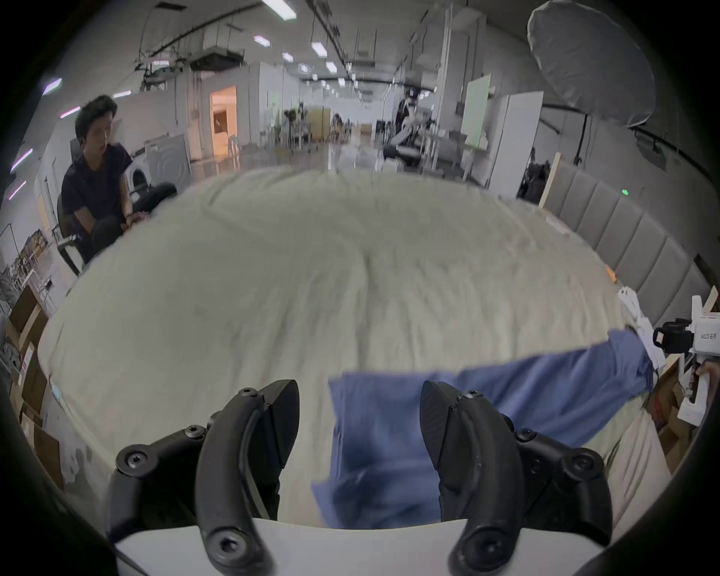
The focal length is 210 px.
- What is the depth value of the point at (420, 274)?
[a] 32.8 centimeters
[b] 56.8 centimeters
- a
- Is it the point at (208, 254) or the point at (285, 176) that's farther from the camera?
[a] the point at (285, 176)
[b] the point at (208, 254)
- a
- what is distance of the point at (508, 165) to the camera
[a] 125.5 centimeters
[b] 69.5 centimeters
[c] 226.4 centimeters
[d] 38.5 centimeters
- c
